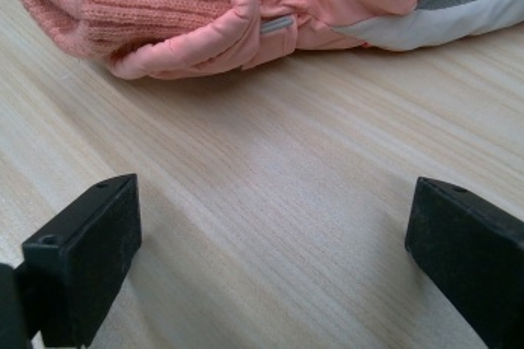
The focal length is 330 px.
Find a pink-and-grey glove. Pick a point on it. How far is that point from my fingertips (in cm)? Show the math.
Where the fingertips would meet: pixel (267, 186), depth ≈ 11.2 cm
Pink-and-grey glove: pixel (166, 32), depth ≈ 9.0 cm
Ahead = object depth − fingertip depth = 9.0 − 11.2 = -2.2 cm
Right of the fingertips ≈ -2.9 cm
Down from the fingertips ≈ -4.4 cm
Distance = √(ahead² + right² + down²) = √((-2.2)² + (-2.9)² + (-4.4)²) = 5.7 cm
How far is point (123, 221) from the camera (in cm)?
7.6
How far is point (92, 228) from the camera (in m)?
0.062
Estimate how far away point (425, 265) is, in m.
0.081
